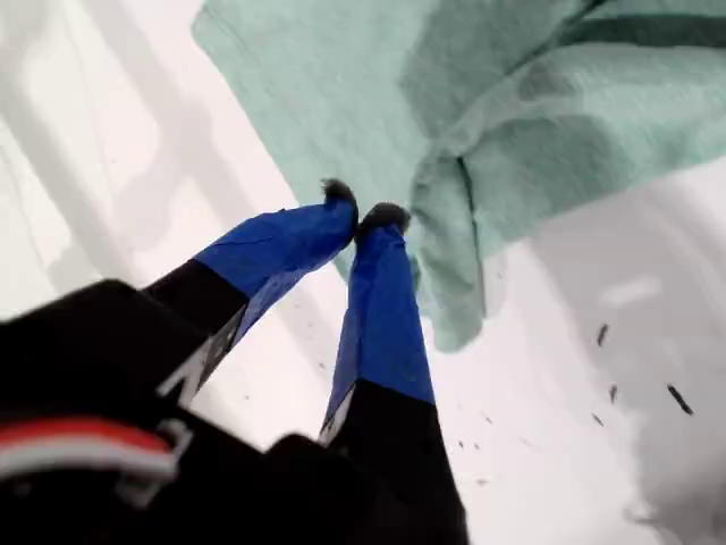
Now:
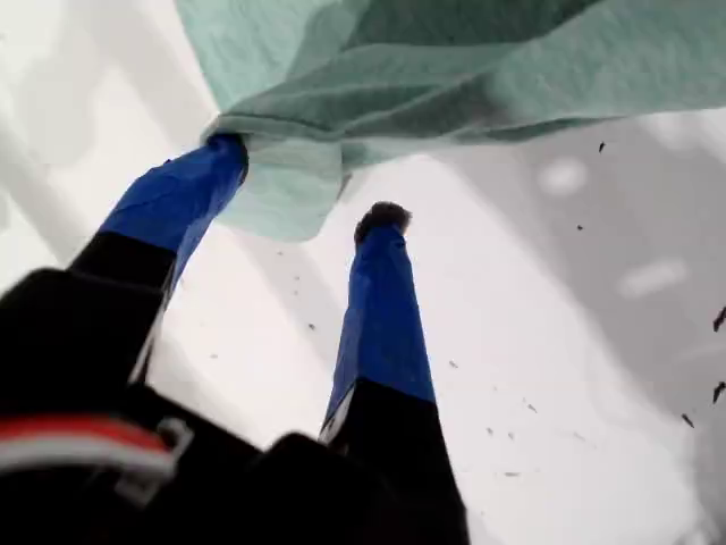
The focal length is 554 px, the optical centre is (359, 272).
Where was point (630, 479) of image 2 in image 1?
[573, 464]
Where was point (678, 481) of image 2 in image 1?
[610, 461]
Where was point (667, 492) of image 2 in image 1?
[603, 472]
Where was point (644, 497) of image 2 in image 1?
[587, 480]
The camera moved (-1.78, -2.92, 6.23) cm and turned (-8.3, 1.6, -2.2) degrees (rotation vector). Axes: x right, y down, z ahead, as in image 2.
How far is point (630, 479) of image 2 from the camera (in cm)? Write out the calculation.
In image 1: (573, 464)
Lens distortion: small
Corrected for the turn = (573, 464) rotated by (8.3, -1.6, 2.2) degrees = (542, 384)
Disparity in y = 384 - 479 = -95 px
Pixels from centre = 384 - 272 = 112 px
Depth = (focal length * move down - pixels from centre * move ahead) / disparity = (554 * (-2.92) - 112 * 6.23) / (-95) = (-1617.68 - 697.76) / (-95) = -2315.44 / (-95) = 24.4 cm
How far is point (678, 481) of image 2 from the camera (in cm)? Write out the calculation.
In image 1: (610, 461)
Lens distortion: small
Corrected for the turn = (610, 461) rotated by (8.3, -1.6, 2.2) degrees = (577, 382)
Disparity in x = 577 - 678 = -101 px
Pixels from centre = 577 - 359 = 218 px
Depth = (focal length * move right - pixels from centre * move ahead) / disparity = (554 * (-1.78) - 218 * 6.23) / (-101) = (-986.12 - 1358.14) / (-101) = -2344.26 / (-101) = 23.2 cm
